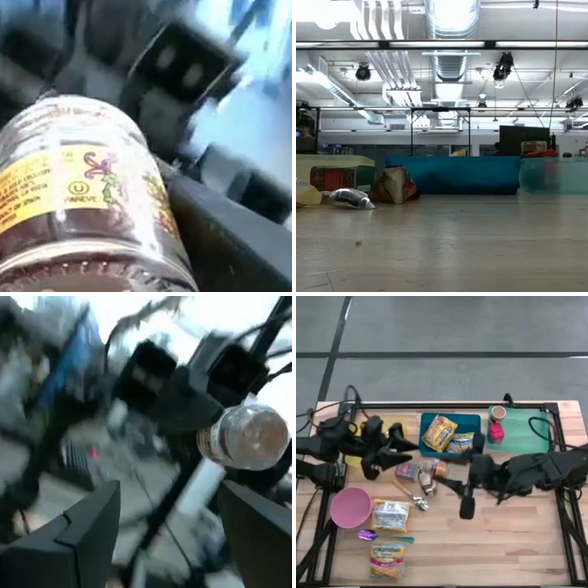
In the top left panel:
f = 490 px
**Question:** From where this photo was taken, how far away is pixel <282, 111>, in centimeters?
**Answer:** 407.2

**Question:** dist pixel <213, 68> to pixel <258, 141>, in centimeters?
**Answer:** 327.1

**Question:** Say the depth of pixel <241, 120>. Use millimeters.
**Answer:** 3812

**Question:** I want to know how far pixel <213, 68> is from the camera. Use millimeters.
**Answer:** 275

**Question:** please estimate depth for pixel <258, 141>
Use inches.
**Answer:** 136.8

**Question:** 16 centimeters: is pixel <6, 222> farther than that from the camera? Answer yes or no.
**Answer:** no

